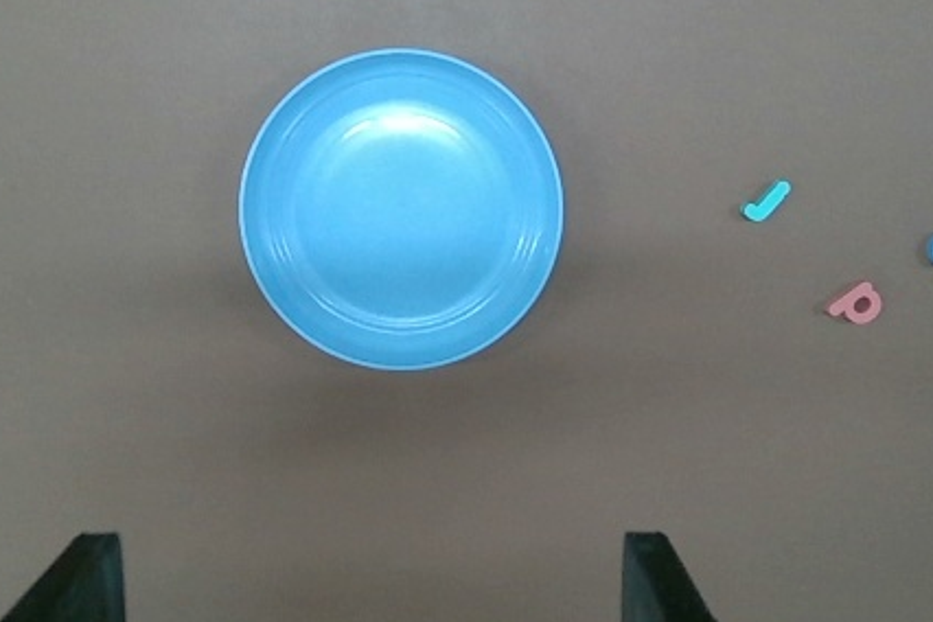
| approach-axis distance from the fingertips to the blue plate near x=401, y=204 | 0.378 metres. |
| Up/down (gripper camera) from the gripper axis to the blue plate near x=401, y=204 | Up. |
